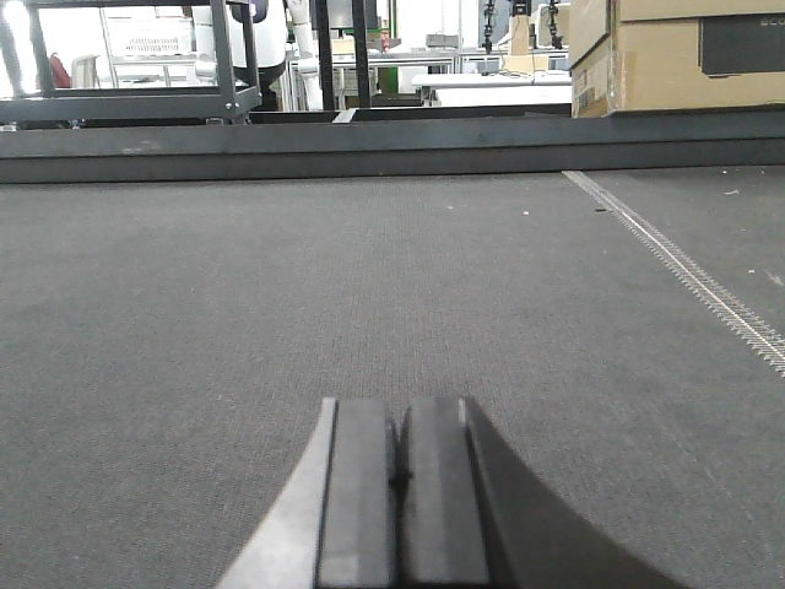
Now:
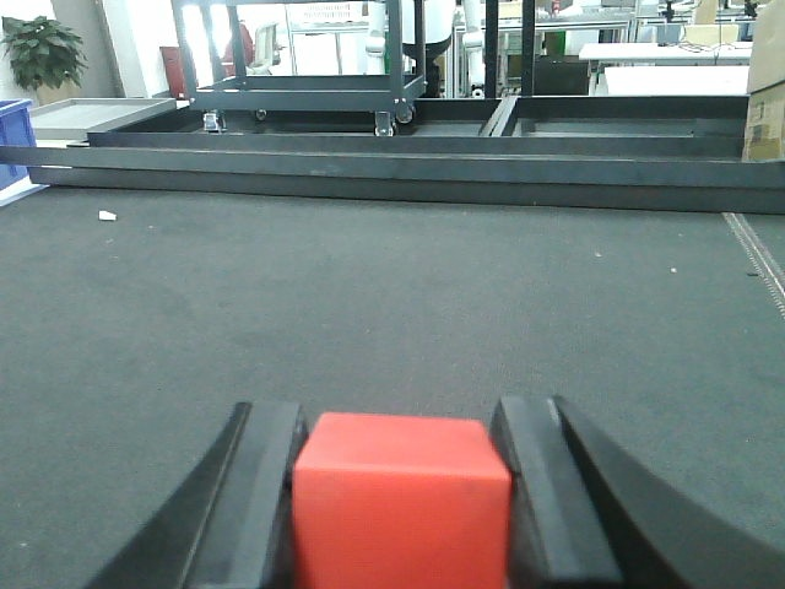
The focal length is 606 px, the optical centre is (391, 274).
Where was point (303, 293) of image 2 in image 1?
[109, 263]
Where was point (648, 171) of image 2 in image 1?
[489, 131]
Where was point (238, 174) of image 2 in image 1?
[31, 159]
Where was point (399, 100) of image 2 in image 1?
[231, 104]
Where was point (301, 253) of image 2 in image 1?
[109, 228]
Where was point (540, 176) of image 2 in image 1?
[384, 142]
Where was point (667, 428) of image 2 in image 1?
[546, 337]
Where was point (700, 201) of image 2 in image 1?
[541, 161]
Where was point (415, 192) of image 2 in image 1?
[250, 168]
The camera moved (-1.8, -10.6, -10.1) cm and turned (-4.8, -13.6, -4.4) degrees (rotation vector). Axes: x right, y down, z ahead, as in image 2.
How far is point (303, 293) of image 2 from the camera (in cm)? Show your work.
Same point in image 1: (109, 263)
Lens distortion: small
Corrected for the turn = (109, 263) rotated by (4.8, 13.6, 4.4) degrees = (271, 200)
Parallax in y = 200 - 293 = -93 px
Pixels from centre = 200 - 274 = -74 px
Depth = (focal length * move down - pixels from centre * move ahead) / parallax = (606 * (-10.6) - (-74) * (-10.1)) / (-93) = (-6423.6 - 747.4) / (-93) = -7171 / (-93) = 77.1 cm
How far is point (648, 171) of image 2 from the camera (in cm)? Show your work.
Same point in image 1: (489, 131)
Lens distortion: small
Corrected for the turn = (489, 131) rotated by (4.8, 13.6, 4.4) degrees = (664, 78)
Parallax in y = 78 - 171 = -93 px
Pixels from centre = 78 - 274 = -196 px
Depth = (focal length * move down - pixels from centre * move ahead) / parallax = (606 * (-10.6) - (-196) * (-10.1)) / (-93) = (-6423.6 - 1979.6) / (-93) = -8403.2 / (-93) = 90.4 cm
